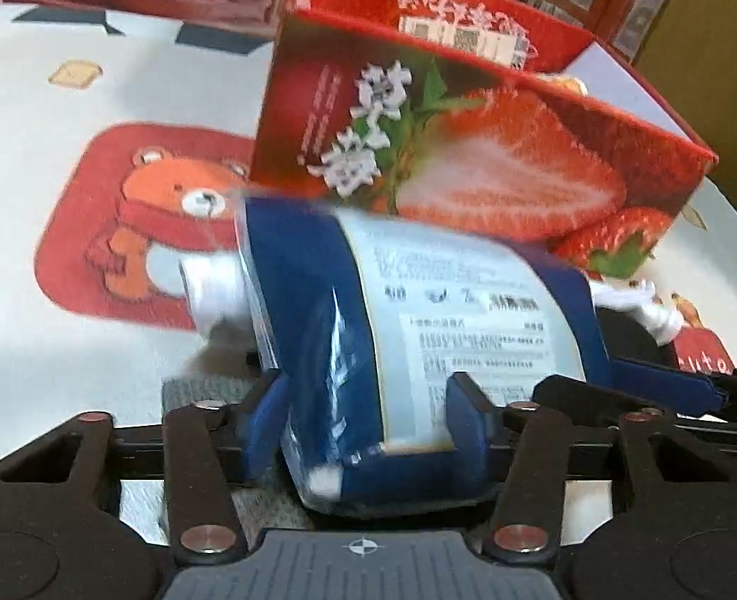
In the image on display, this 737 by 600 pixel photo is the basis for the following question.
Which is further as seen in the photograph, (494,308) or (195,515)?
(494,308)

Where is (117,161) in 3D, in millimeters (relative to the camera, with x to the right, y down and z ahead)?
(-166, -89, 314)

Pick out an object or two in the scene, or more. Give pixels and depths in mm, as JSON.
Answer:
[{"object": "pale printed label", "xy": [416, 315], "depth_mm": 185}, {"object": "open red strawberry box", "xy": [481, 146], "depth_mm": 299}]

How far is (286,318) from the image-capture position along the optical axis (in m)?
0.172

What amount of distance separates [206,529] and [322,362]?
0.335ft

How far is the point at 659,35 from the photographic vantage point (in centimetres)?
65.3

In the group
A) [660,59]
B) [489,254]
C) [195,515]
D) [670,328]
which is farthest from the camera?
[660,59]

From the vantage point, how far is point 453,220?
0.341 meters

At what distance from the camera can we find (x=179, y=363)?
238mm

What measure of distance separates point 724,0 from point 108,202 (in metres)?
0.833

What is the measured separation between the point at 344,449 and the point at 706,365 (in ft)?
1.126

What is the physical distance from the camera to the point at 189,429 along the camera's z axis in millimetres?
90

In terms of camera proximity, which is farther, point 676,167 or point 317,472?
point 676,167

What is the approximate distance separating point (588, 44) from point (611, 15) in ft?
0.884

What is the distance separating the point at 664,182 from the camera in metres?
0.323

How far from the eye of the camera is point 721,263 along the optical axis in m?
0.485

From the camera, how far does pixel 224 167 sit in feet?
1.123

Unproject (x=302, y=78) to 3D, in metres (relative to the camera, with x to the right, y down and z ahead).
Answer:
(-0.035, -0.117, 0.263)
